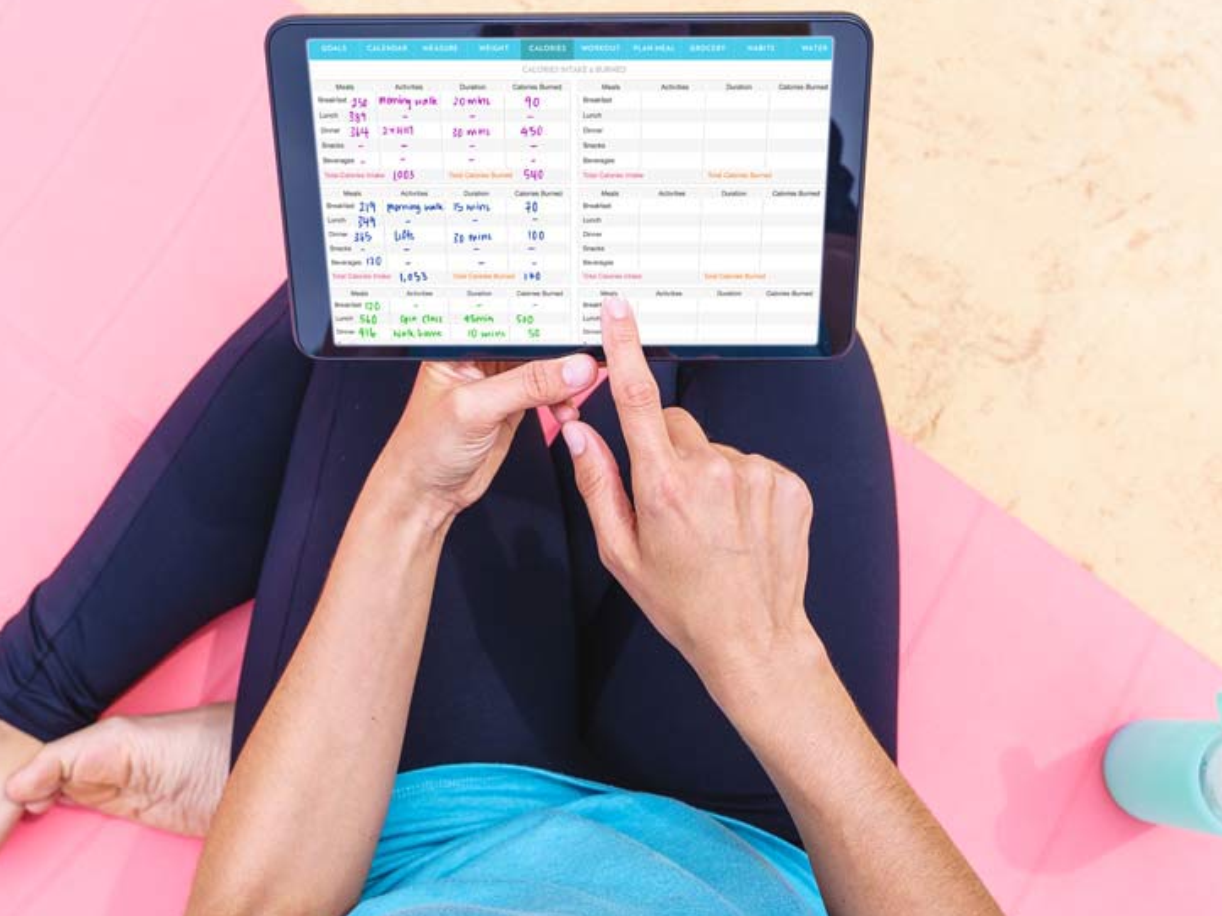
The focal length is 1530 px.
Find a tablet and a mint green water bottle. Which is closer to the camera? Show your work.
Tablet: pixel (570, 181), depth ≈ 59.7 cm
Mint green water bottle: pixel (1209, 773), depth ≈ 72.4 cm
Comparison: 59.7 < 72.4
Closer to the camera: tablet
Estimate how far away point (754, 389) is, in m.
0.685
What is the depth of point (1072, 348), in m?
0.860
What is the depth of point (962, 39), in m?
0.886
